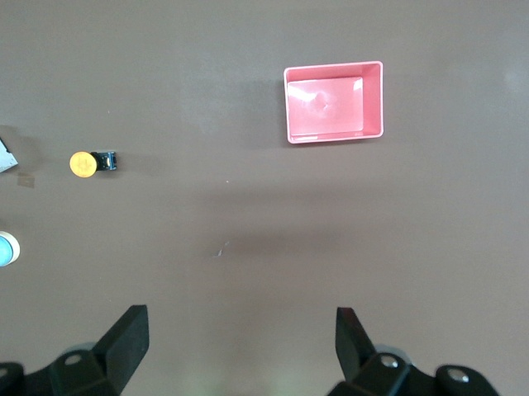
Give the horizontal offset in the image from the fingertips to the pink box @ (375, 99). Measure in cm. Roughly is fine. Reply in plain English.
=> For the fingers to line up with the pink box @ (375, 99), the hand should shift 18 centimetres right.
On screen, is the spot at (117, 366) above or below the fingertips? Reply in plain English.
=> The spot at (117, 366) appears below the fingertips in the photo.
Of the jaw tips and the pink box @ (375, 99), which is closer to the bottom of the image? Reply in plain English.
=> The jaw tips are closer to the bottom edge than the pink box @ (375, 99).
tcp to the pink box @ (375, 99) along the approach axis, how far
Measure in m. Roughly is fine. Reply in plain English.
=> The approach-axis offset between the TCP and the pink box @ (375, 99) is 0.34 metres.
